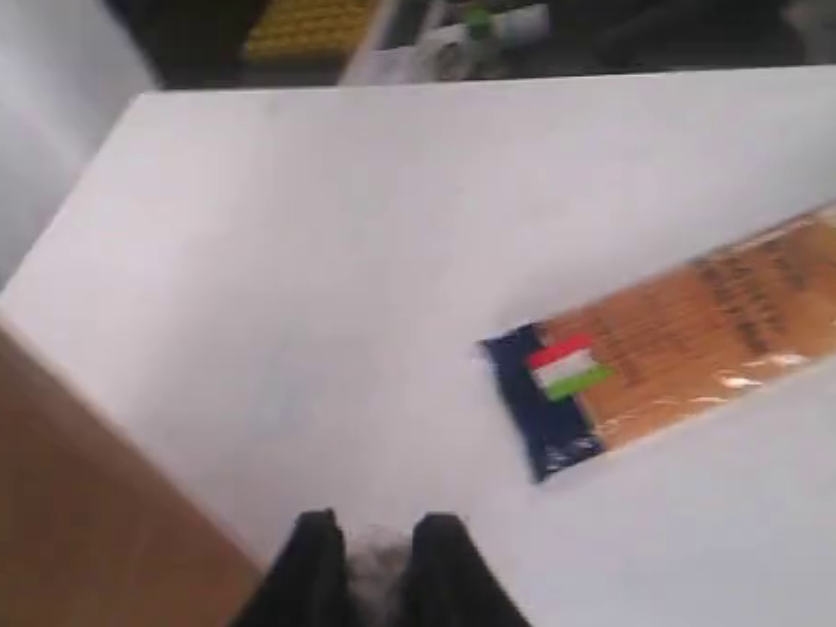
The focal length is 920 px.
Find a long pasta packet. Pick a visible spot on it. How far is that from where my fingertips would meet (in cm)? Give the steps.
Where the fingertips would meet: pixel (378, 581), depth ≈ 12.0 cm
Long pasta packet: pixel (594, 377), depth ≈ 48.3 cm
Ahead = object depth - fingertip depth = 48.3 - 12.0 = 36.3 cm
Right of the fingertips ≈ 11.8 cm
Down from the fingertips ≈ -1.0 cm
Total distance = sqrt(ahead^2 + right^2 + down^2) = sqrt(36.3^2 + 11.8^2 + (-1.0)^2) = 38.2 cm
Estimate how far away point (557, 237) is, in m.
0.59
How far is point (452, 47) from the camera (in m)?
1.86
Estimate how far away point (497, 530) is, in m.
0.47
